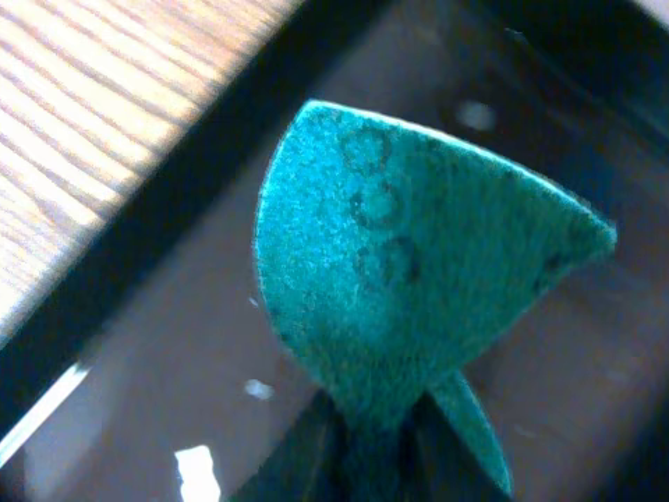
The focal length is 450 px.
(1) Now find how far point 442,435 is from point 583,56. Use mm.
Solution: roughly 145 mm
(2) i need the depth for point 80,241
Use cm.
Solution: Roughly 17.1 cm from the viewpoint.
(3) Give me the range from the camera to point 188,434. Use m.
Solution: Estimated at 0.159 m.
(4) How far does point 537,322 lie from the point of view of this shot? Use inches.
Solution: The depth is 6.2 in.
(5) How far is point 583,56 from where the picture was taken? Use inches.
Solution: 5.9 in from the camera.
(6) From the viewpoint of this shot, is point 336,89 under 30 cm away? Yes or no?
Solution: yes
